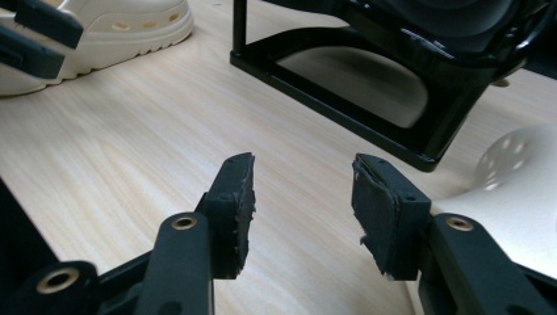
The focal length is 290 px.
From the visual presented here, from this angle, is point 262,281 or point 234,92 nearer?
point 262,281

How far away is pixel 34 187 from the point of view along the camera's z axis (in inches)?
8.12

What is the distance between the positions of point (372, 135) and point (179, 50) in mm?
270

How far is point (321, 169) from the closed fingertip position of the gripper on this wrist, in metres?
0.14

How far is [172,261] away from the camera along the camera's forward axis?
5.5 cm

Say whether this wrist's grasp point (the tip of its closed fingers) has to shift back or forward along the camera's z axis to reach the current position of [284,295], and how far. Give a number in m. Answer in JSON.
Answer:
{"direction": "forward", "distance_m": 0.059}

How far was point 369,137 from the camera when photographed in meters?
0.28

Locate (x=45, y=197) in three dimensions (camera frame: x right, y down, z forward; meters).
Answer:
(-0.166, 0.029, 0.202)

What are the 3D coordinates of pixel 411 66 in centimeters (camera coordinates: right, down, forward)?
(9.8, -6.7, 20.9)

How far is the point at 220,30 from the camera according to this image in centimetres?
42.9

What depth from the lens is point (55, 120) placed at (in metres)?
0.26

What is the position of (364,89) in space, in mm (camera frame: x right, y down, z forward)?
(106, -83, 350)

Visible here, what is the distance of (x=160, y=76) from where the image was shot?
12.83 inches

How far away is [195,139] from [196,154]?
19 mm

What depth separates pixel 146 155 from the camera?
0.24 metres

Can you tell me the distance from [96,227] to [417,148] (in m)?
0.26

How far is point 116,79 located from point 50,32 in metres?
0.09

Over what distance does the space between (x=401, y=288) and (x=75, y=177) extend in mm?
246

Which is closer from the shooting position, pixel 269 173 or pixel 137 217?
pixel 137 217

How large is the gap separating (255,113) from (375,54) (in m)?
0.24

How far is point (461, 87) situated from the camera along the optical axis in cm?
19.8

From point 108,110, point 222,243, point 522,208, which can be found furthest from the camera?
point 108,110

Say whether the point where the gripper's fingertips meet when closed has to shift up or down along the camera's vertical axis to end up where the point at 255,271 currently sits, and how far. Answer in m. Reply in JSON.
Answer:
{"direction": "down", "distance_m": 0.066}

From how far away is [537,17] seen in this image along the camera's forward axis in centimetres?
18.1

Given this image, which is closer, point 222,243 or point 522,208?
point 222,243

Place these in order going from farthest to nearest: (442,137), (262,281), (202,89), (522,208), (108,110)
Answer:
(202,89)
(108,110)
(442,137)
(262,281)
(522,208)

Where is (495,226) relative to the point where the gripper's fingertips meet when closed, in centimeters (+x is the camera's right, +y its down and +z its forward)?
(8.9, 2.5, 1.5)
